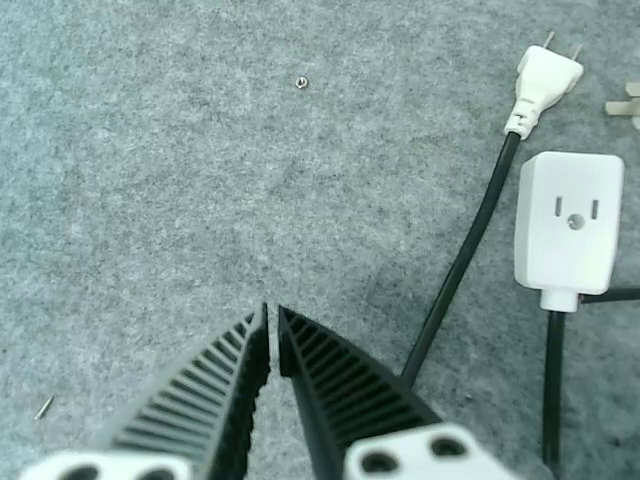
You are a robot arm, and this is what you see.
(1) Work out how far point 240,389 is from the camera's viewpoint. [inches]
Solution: approximately 3.6 in
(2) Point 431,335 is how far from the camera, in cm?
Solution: approximately 17.2 cm
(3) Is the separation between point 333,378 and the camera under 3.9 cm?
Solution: no
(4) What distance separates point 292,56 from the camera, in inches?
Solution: approximately 8.1 in
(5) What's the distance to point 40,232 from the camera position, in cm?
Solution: approximately 19.8 cm
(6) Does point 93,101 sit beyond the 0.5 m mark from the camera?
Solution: no
